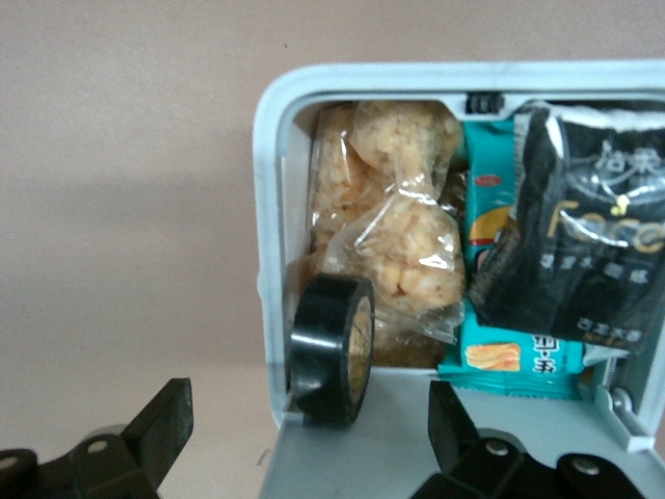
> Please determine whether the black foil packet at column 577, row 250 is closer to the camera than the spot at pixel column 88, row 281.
yes
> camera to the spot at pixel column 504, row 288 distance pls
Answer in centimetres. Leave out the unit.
13
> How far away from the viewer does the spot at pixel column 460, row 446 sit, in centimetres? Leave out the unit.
11
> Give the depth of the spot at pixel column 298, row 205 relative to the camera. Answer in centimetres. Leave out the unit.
18
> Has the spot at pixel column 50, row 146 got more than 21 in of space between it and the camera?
no
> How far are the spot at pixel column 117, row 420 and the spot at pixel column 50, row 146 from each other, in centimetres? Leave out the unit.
22
